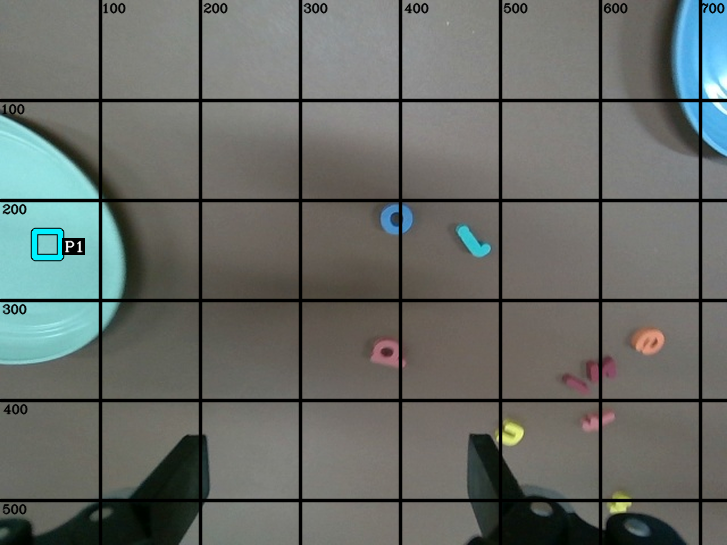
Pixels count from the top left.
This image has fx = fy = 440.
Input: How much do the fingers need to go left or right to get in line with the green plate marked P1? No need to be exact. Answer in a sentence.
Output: That's 23 centimetres to the left.
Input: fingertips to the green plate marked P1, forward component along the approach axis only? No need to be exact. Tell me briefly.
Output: Around 18 centimetres forward.
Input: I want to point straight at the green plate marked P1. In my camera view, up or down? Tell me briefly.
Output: Direction: up.
